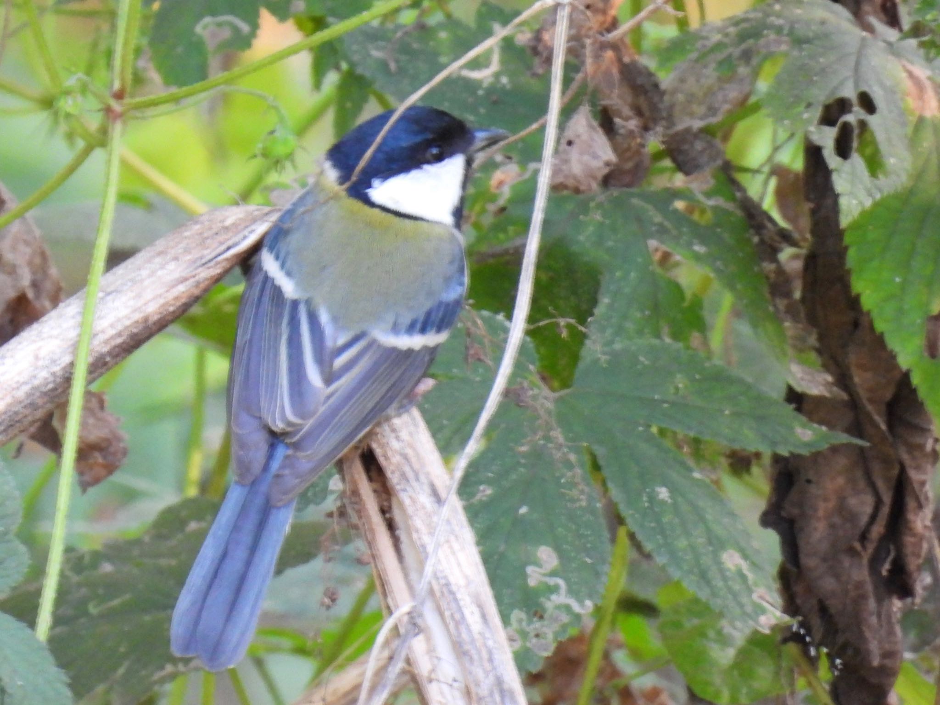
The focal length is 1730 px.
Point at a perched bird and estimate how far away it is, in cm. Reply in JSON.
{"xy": [328, 348], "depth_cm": 39.2}
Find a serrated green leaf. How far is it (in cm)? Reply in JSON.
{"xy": [521, 494], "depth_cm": 35.7}
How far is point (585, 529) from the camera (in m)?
0.350
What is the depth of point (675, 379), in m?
0.366
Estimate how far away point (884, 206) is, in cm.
36.9
